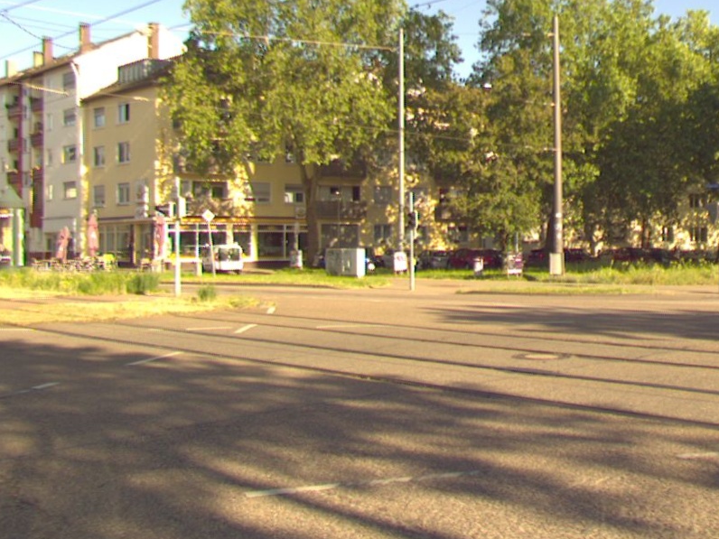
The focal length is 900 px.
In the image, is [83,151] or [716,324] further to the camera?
[83,151]

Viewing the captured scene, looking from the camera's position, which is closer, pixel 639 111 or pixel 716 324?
pixel 716 324

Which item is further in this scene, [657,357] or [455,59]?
[455,59]

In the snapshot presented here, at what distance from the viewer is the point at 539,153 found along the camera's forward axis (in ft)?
137

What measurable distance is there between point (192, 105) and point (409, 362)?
162ft

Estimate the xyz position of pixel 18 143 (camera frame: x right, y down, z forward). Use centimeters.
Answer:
(-2822, -1052, 8227)

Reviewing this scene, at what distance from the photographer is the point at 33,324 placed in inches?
743

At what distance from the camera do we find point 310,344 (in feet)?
46.0

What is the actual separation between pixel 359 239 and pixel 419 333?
178 feet

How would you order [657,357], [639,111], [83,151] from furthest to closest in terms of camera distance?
1. [83,151]
2. [639,111]
3. [657,357]

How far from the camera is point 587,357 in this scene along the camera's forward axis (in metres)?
11.5

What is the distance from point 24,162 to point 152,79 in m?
19.3

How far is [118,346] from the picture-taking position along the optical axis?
47.5 ft

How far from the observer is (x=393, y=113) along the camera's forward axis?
53.7m

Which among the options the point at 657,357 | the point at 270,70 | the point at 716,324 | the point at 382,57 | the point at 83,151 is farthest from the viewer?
the point at 83,151

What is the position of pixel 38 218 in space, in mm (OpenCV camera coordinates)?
(-25455, -4107, 78968)

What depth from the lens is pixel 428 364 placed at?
1119cm

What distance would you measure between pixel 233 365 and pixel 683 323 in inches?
356

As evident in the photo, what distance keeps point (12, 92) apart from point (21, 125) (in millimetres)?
3528

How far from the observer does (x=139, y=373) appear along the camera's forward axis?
1097cm

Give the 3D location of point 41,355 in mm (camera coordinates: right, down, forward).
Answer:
(-4278, 1125, 13452)

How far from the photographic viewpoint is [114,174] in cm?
6928

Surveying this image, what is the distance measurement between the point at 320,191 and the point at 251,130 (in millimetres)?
13723
